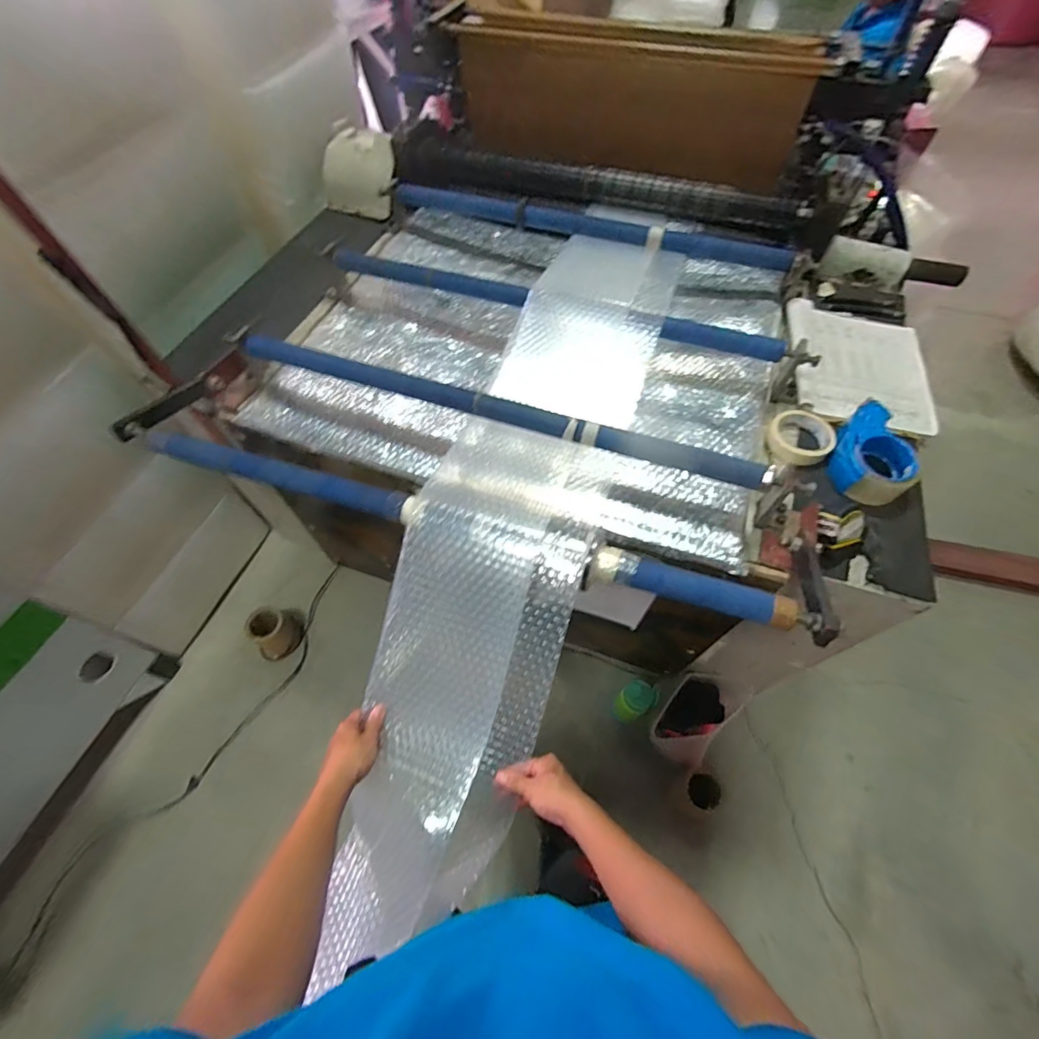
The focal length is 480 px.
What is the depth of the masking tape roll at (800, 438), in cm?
75.1
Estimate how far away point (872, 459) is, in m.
0.688
